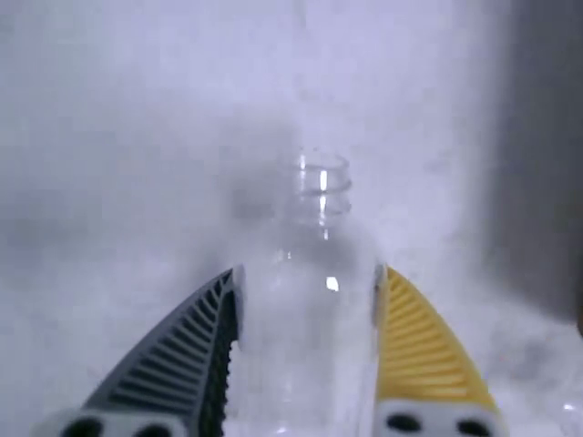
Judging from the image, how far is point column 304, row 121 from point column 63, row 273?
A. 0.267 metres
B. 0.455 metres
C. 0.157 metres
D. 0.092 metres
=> D
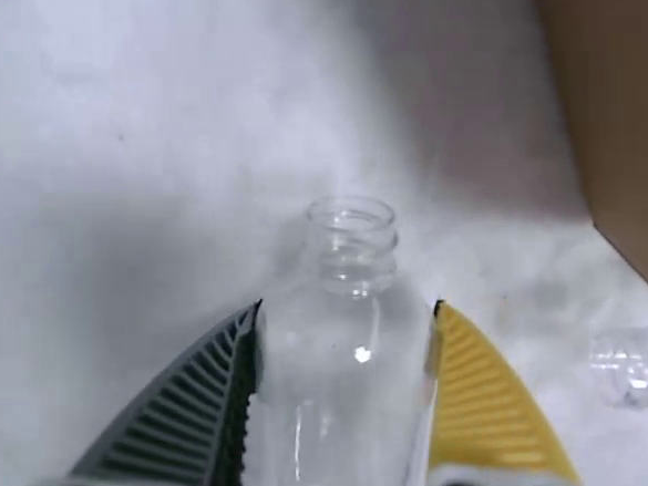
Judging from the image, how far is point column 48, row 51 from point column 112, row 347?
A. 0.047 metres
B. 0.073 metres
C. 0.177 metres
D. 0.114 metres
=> B
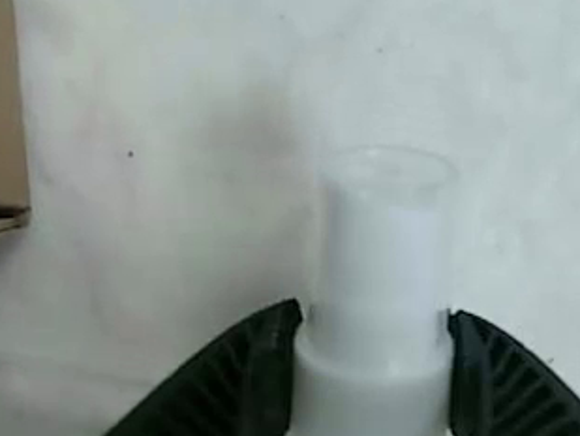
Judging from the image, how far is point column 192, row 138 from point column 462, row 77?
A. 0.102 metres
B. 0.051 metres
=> B
